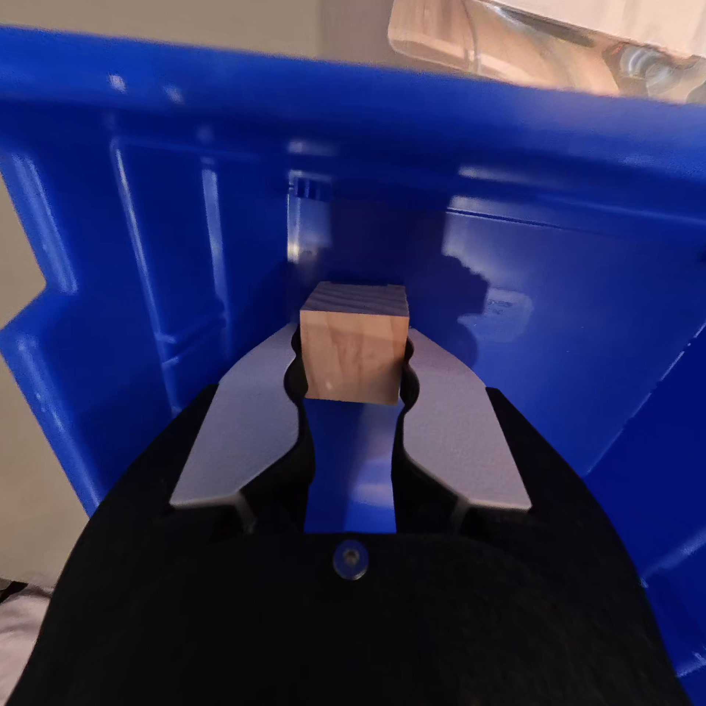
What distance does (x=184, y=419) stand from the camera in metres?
0.08

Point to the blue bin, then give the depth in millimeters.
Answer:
(535, 160), 31 millimeters

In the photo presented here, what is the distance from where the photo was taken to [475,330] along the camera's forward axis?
0.463 ft

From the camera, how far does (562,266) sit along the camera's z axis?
0.403 feet

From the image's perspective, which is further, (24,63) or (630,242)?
(630,242)

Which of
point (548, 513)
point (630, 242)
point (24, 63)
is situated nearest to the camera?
point (24, 63)

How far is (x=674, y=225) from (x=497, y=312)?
2.41 inches

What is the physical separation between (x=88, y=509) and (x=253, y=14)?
15.6 cm

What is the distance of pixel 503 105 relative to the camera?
0.089 feet

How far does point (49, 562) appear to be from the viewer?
34.5cm

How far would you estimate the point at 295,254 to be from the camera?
0.13m

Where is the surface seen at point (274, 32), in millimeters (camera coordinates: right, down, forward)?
(-27, -109, 101)

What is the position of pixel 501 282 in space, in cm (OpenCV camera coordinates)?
(6.5, -3.1, 13.0)

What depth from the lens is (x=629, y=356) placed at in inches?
5.44

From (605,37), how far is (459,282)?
0.275ft

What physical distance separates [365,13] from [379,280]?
87mm

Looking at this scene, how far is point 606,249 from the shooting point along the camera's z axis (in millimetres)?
118
